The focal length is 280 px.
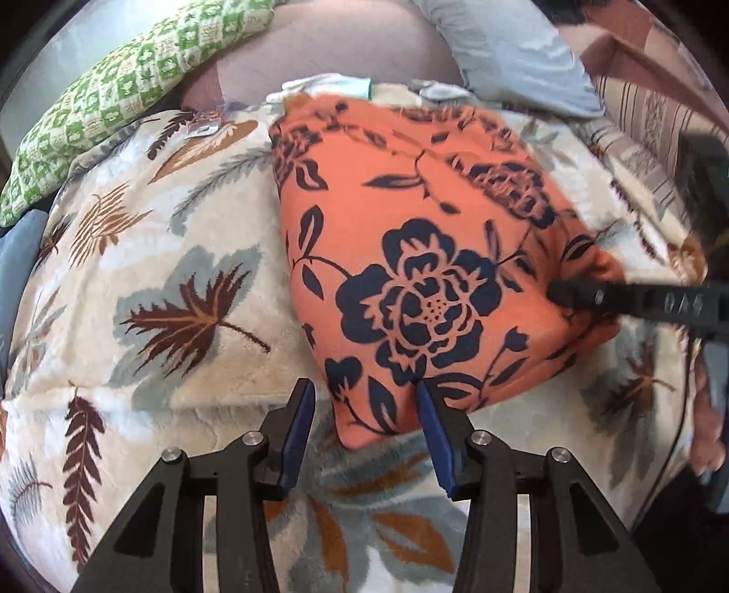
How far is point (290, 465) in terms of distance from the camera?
0.236 feet

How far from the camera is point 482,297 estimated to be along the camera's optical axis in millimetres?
130

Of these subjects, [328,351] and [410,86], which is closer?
[328,351]

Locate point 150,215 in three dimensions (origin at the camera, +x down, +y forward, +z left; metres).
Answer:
(-0.108, 0.228, 0.234)

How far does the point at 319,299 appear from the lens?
0.420 feet

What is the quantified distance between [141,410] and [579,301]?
28.9cm

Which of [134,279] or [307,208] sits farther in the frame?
[134,279]

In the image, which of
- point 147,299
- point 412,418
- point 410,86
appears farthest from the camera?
point 410,86

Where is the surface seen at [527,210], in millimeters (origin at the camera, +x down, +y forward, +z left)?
(-71, 159, -112)

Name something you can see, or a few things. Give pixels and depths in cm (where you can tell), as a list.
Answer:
- mauve cushion [328, 46]
- leaf-print blanket [151, 283]: 18.9 cm
- green patterned pillow [110, 91]
- orange floral garment [423, 256]: 12.9 cm

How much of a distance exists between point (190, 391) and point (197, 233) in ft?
0.485

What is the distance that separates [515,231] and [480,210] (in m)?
0.026

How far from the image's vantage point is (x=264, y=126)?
31.0 centimetres

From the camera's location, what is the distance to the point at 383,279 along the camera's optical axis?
0.124 meters

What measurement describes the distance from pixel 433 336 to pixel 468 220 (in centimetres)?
7.0

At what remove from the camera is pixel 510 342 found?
0.125m

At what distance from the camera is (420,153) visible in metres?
0.173

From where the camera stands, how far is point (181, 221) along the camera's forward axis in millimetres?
223
